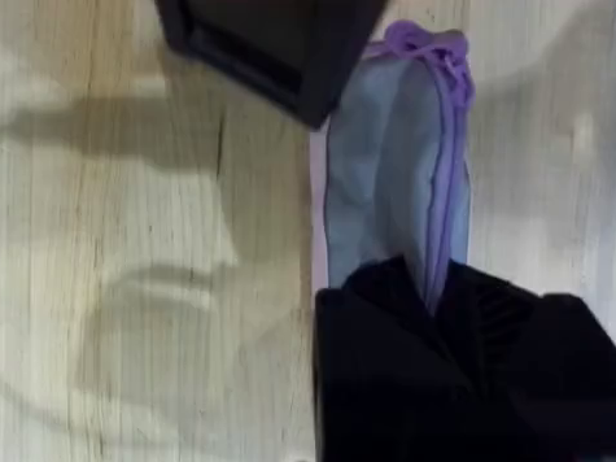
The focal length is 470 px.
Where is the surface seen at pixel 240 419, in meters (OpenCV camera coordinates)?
(-0.038, 0.107, 0.267)

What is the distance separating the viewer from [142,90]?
243 mm

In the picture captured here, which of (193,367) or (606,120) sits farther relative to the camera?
(606,120)

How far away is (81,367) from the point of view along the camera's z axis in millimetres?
249

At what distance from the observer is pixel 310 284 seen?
0.267 meters

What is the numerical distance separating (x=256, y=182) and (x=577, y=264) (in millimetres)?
207

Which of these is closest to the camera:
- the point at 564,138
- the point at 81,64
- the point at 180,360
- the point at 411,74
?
the point at 411,74

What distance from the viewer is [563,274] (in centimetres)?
29.6

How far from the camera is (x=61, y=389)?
249 mm

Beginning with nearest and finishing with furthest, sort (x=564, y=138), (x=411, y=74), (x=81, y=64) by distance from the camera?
(x=411, y=74) < (x=81, y=64) < (x=564, y=138)

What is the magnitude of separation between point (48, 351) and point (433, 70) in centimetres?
23.1

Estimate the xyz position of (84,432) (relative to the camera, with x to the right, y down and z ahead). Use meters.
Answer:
(-0.120, 0.108, 0.252)

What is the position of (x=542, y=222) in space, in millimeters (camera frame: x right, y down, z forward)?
(144, -5, 290)

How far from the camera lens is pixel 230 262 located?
258 mm

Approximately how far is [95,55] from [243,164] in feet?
0.296

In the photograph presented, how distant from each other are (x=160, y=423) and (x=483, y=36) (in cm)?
28.4

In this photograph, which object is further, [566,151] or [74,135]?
[566,151]

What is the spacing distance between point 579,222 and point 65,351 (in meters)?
0.308

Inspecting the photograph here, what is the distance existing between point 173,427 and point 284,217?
132 mm

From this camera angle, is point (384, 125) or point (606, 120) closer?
point (384, 125)

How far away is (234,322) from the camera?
0.262 m

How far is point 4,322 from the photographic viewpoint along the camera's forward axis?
24.1 cm

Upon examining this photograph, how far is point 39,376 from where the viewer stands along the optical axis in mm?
246
